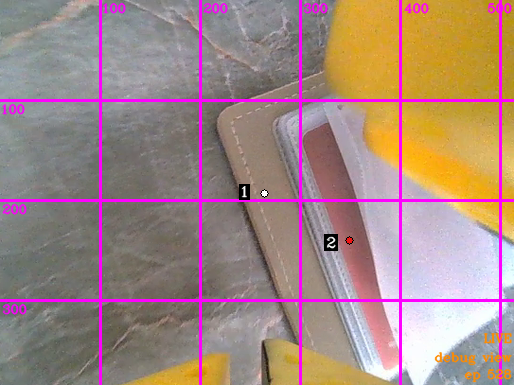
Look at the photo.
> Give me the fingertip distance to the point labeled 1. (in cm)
4.7 cm
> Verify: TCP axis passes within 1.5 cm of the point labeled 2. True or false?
False
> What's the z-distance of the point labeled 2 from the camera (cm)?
11.5 cm
